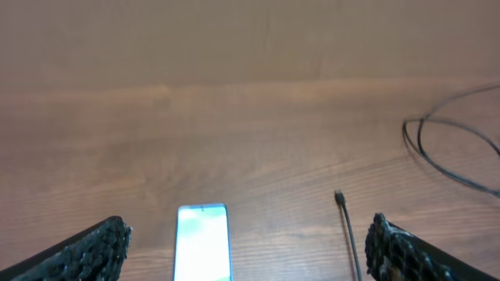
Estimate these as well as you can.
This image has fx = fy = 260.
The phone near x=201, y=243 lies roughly 29.0 cm from the fingertips.
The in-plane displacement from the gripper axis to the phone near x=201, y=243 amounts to 6.8 cm left and 21.3 cm down.
